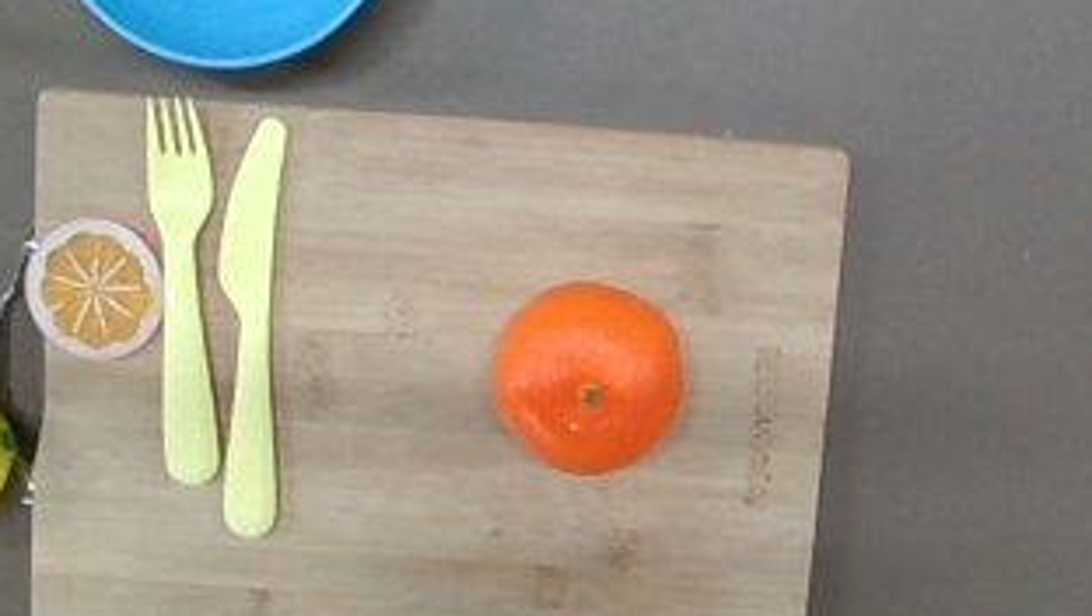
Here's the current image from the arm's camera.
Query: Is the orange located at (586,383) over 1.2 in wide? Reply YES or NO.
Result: YES
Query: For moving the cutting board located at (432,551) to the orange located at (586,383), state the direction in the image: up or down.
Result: Up
